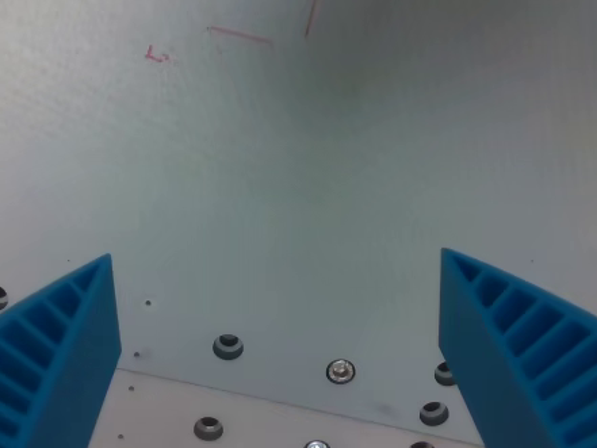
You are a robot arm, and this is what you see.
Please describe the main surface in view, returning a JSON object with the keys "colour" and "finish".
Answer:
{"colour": "pale grey", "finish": "smooth with a slight sheen"}
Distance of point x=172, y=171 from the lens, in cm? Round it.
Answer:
34
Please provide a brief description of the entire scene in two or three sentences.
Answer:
The image shows a smooth, pale grey surface viewed from above, with a few thin red marks near the top. Two blue ribbed gripper fingers extend into view from the lower left and lower right. Several dark-rimmed round holes or fittings are visible along the lower part of the surface, near a seam, and the centre is clear of objects.
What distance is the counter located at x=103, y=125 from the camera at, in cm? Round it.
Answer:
33
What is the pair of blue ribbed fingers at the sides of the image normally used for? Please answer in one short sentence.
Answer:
They are normally used for gripping and holding objects.
